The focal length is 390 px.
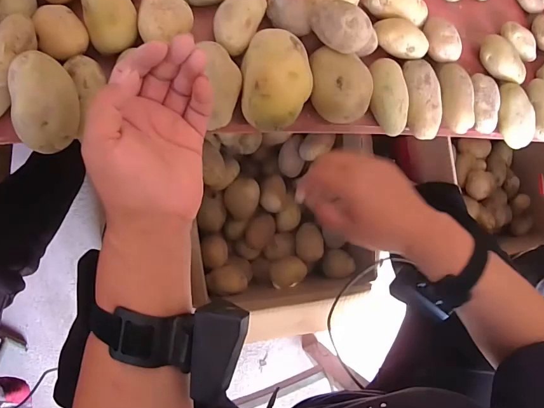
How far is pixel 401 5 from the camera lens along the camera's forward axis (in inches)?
16.09

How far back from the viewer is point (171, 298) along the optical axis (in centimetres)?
24.7

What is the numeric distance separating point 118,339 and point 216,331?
64 millimetres

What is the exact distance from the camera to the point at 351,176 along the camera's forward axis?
0.342 meters

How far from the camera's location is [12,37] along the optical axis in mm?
257

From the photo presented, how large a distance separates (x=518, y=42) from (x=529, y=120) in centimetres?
12.9

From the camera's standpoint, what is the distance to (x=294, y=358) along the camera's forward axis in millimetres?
814

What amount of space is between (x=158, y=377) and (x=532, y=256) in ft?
2.271

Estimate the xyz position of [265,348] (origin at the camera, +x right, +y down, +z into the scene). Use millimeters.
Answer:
(-14, 315, 816)

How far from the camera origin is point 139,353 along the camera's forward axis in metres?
0.227

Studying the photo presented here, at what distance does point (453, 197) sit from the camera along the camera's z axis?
0.614 meters

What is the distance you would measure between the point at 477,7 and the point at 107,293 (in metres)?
0.613

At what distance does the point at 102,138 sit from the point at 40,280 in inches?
25.65

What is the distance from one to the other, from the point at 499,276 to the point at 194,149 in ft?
0.960

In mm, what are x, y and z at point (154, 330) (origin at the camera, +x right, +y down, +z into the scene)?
(-74, 80, 229)

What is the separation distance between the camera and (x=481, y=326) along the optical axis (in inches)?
12.87

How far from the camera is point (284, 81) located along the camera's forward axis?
0.348 metres

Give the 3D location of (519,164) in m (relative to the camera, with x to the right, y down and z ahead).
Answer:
(0.650, -0.097, 0.874)
